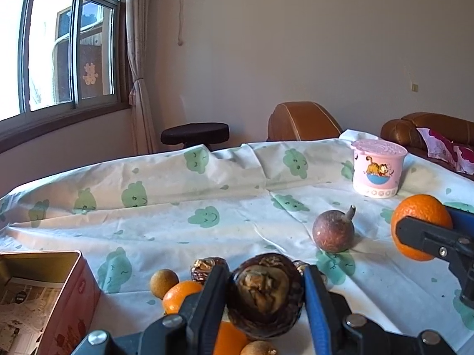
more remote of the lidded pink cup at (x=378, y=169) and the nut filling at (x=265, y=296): The lidded pink cup.
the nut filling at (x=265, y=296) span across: 0.8 inches.
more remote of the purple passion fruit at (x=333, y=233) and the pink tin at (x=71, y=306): The purple passion fruit.
